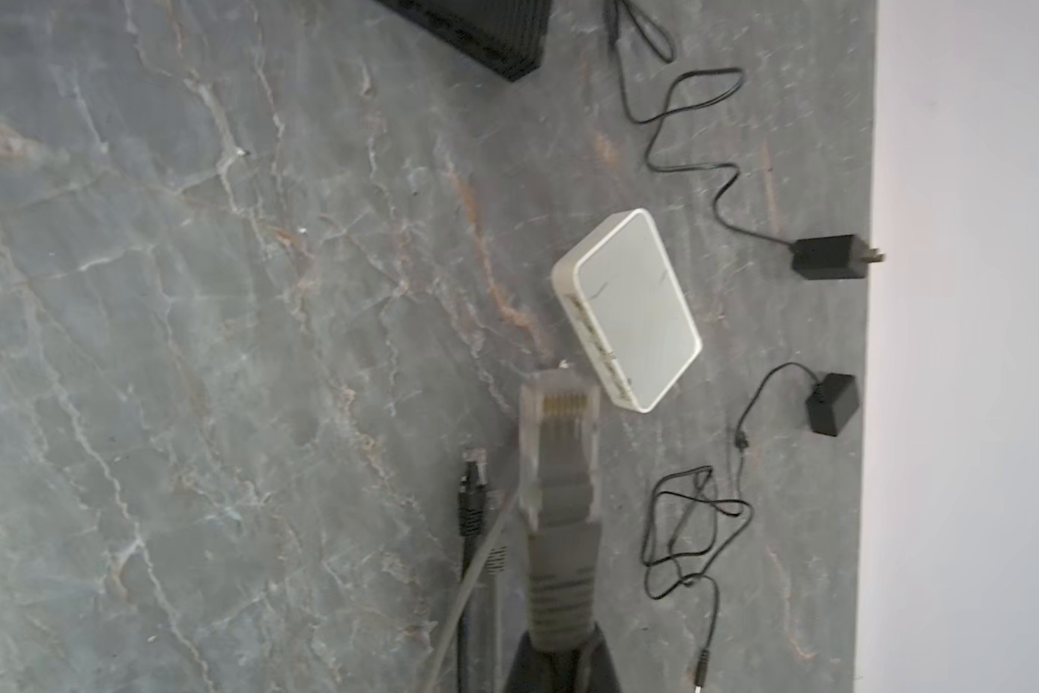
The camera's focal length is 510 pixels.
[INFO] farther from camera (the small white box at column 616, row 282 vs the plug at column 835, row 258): The plug.
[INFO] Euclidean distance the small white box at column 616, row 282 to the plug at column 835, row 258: 23 centimeters.
